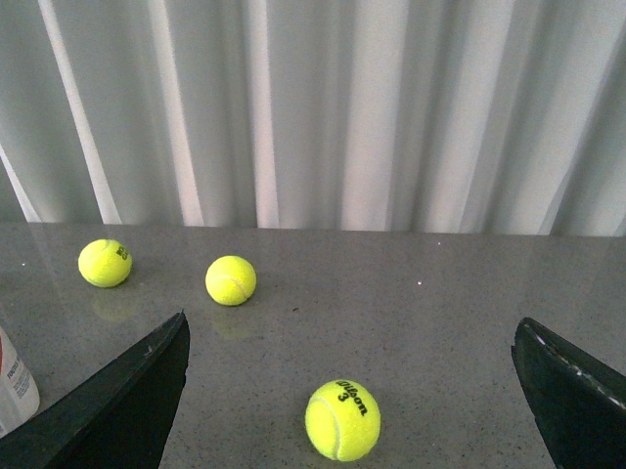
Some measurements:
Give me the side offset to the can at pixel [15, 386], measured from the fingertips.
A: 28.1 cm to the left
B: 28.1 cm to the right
A
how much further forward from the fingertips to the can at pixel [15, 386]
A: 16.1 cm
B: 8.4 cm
A
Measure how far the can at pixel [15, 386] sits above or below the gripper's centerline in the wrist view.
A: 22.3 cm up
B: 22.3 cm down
B
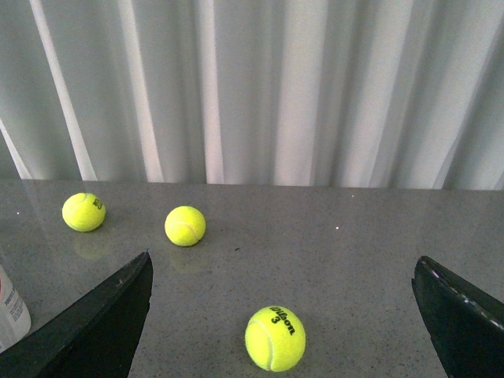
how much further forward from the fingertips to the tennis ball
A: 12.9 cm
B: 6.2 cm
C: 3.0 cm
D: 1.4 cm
A
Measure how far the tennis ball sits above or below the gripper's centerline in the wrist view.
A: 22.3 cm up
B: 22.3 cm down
B
